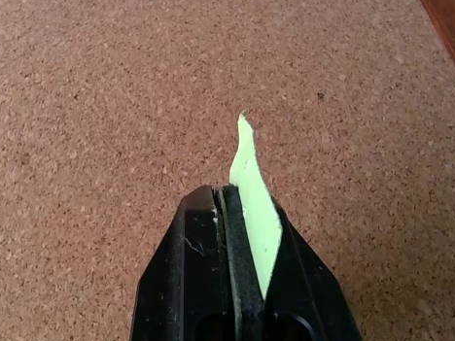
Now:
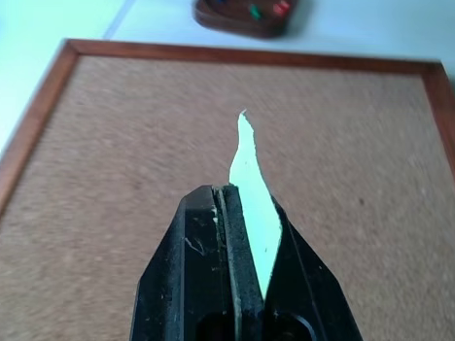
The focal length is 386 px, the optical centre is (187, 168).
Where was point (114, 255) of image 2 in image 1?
[11, 263]
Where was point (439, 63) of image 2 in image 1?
out of view
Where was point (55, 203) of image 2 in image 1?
out of view
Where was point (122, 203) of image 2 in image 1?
[10, 188]
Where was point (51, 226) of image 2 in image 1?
out of view
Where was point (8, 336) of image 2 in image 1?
out of view
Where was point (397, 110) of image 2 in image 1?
out of view
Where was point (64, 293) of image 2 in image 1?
out of view
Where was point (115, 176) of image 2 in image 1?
out of view
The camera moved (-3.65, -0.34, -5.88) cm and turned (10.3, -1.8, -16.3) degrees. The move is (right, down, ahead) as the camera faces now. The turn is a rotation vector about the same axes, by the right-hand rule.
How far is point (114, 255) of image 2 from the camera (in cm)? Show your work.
Match in image 1: (11, 263)
Lens distortion: small
Without the rotation = (11, 263) rotated by (-10.3, 1.8, 16.3) degrees = (-13, 283)
Shift in x = -13 - 114 = -127 px
Pixels from centre = -13 - 187 = -200 px
Depth = (focal length * move right - pixels from centre * move ahead) / shift = (386 * (-3.65) - (-200) * (-5.88)) / (-127) = (-1408.9 - 1176) / (-127) = -2584.9 / (-127) = 20.4 cm
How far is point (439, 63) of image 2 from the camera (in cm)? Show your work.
Match in image 1: out of view, so can't triangulate
Estimated depth ≈ 27.5 cm
